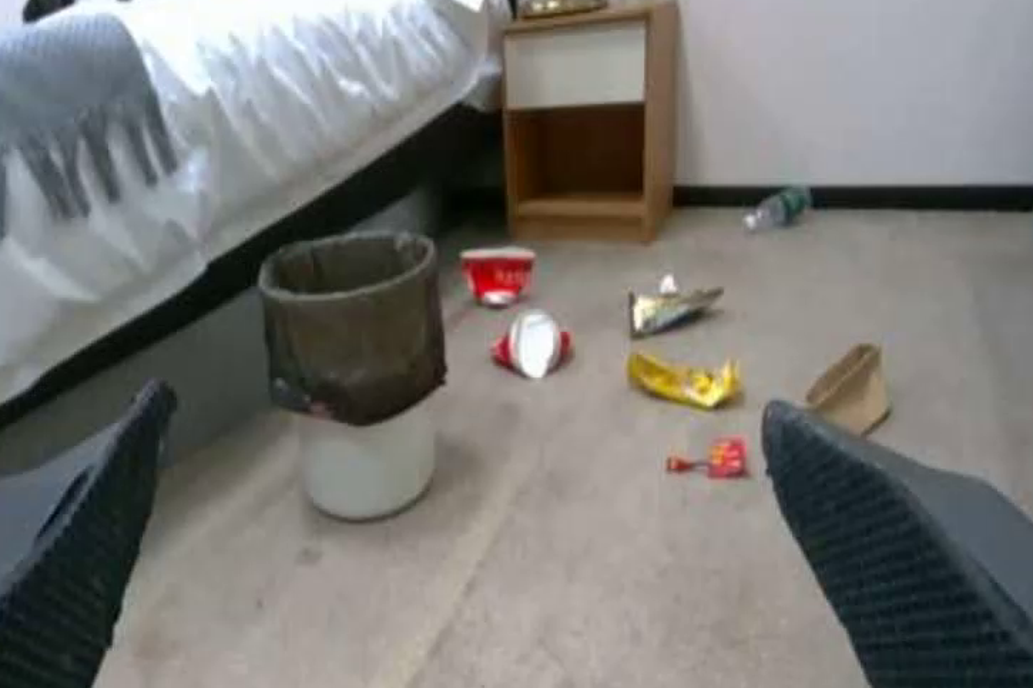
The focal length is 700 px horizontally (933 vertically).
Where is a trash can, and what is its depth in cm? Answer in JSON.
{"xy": [352, 301], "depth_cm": 85.7}
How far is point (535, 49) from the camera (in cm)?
173.2
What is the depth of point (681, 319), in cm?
139.4
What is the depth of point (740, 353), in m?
1.238
